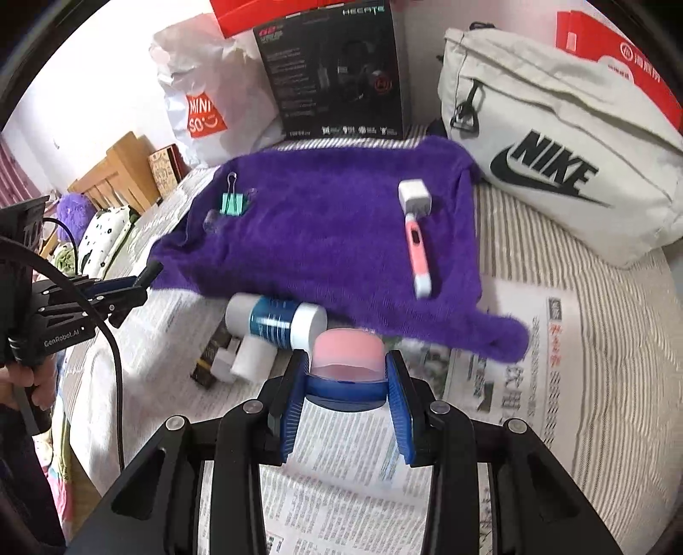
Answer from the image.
Please identify which of the surface at (455, 123) and the surface at (153, 191) is nearest the camera.
the surface at (455, 123)
From this vantage point, how far off is the surface at (413, 191) (millimeters)?
238 mm
So how far away from us is the surface at (464, 88) in this picture (millimeters)?
206 mm
